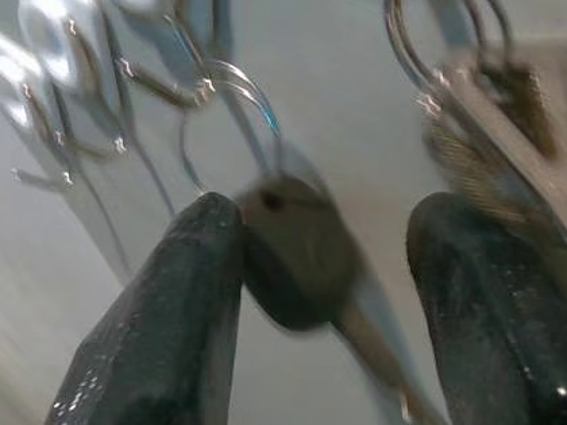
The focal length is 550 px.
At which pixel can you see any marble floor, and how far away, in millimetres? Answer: I can't tell, because I don't see any marble floor.
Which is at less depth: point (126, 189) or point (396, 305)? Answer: point (396, 305)
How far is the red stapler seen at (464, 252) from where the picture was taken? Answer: I can't spot any red stapler.
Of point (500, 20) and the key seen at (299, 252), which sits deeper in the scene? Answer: the key seen at (299, 252)
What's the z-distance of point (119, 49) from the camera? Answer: 152 millimeters
